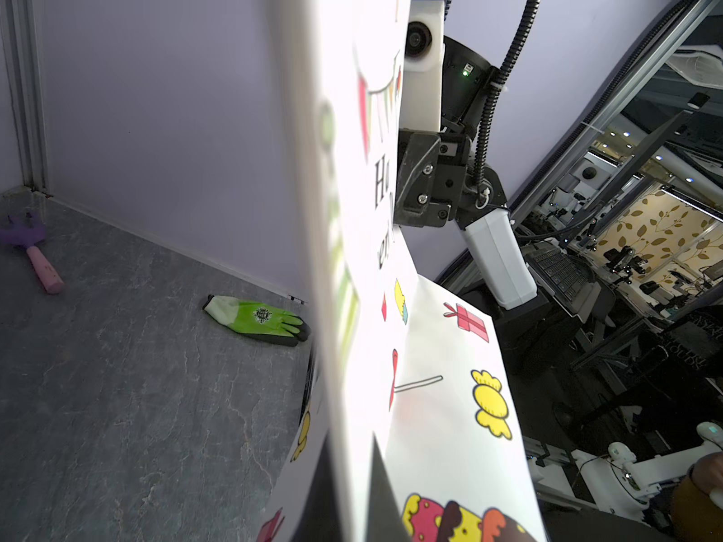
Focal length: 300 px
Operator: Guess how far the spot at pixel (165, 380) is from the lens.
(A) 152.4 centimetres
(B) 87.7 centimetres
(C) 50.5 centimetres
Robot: (C)
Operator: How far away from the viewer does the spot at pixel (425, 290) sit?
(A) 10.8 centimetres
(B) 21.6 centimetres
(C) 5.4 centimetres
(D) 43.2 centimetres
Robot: (B)
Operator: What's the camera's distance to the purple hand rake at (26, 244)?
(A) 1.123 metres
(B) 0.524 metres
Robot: (B)
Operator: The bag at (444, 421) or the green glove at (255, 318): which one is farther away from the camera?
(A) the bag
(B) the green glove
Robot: (B)
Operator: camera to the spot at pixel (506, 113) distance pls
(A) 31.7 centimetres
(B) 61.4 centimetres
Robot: (B)
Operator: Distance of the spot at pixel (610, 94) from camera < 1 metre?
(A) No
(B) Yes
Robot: (B)
